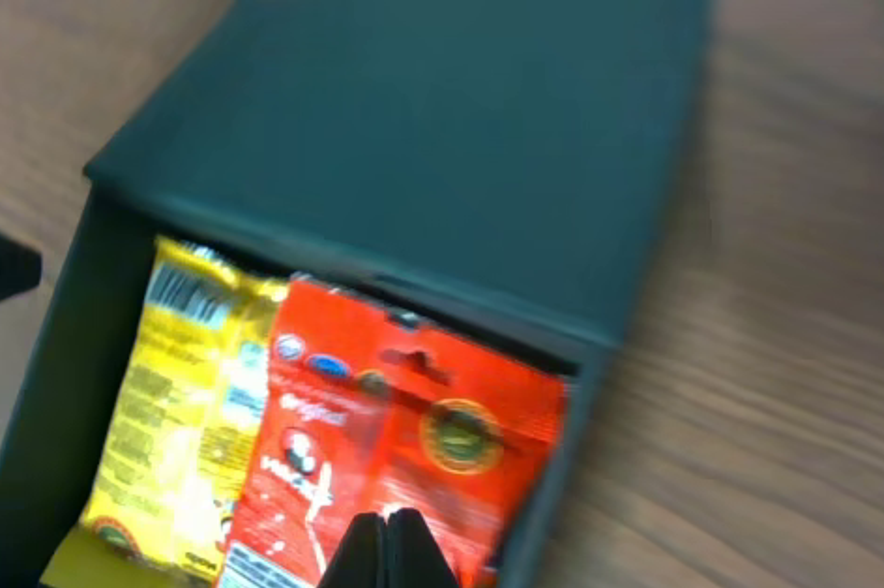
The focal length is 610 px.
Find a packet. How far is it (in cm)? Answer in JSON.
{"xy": [193, 384], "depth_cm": 24.9}
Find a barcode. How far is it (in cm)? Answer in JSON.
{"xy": [182, 291], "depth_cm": 25.9}
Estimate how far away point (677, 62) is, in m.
0.246
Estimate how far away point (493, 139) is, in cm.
22.5
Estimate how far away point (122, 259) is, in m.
0.252
